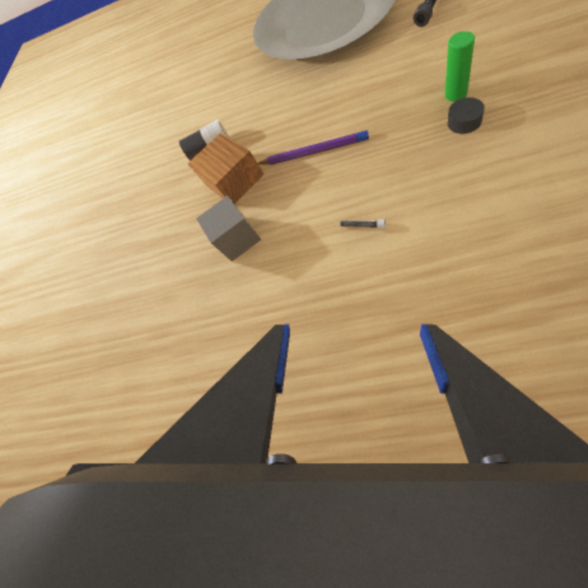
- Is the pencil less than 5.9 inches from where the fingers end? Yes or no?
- no
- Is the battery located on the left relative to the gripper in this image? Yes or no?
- yes
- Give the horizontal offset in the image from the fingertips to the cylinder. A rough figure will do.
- 4 inches to the right
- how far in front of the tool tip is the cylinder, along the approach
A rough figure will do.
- 10 inches
